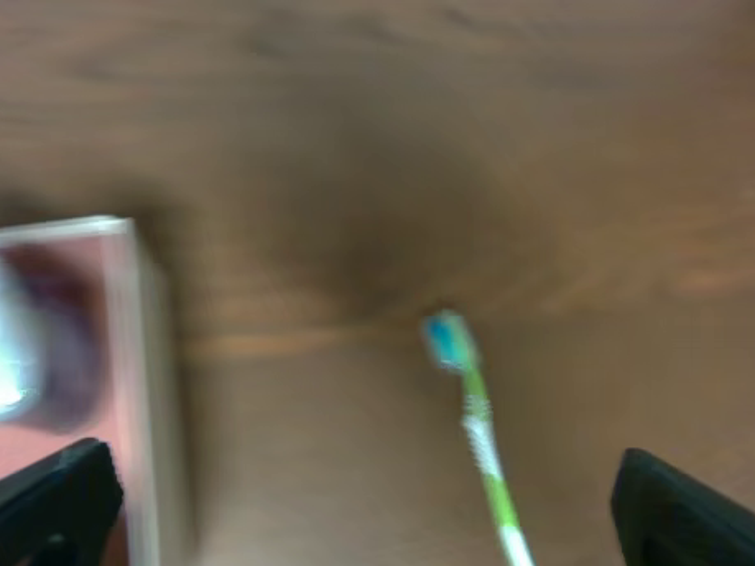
Horizontally, the toothbrush is offset from the gripper to the right.
The axial distance from the jaws to the toothbrush is 24 cm.
